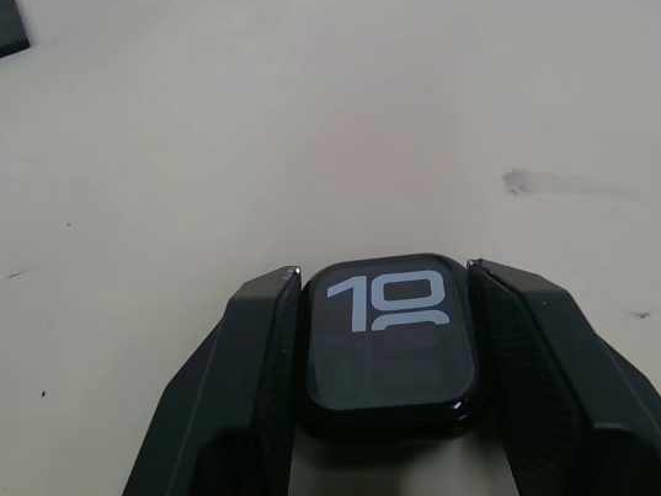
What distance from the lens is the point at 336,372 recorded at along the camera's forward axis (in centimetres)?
8.5

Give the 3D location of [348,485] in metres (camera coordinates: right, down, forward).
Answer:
(0.003, 0.043, 0.088)

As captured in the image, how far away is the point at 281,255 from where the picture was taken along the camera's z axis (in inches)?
4.71

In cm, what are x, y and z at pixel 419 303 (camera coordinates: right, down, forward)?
(1.7, 1.0, 9.2)

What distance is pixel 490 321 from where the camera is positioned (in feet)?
0.285

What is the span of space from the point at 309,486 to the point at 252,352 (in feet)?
0.118

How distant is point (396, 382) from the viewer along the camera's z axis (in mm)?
82

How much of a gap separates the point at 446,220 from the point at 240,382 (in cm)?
7.2

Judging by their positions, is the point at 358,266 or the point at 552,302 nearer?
the point at 552,302

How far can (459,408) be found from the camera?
0.255ft

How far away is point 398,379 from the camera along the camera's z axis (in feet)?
0.269

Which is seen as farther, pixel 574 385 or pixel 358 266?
pixel 358 266

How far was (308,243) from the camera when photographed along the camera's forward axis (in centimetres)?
12.1

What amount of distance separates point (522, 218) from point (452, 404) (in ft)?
0.188

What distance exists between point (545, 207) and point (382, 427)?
0.232 feet

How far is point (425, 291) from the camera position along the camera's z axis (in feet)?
0.308

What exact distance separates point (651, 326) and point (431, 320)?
0.158 ft

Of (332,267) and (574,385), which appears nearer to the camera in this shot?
(574,385)

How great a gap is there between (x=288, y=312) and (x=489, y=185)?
66 millimetres

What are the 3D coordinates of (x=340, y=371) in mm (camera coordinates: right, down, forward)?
(2, 21, 85)

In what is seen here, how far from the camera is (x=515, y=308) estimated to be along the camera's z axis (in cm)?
7.6
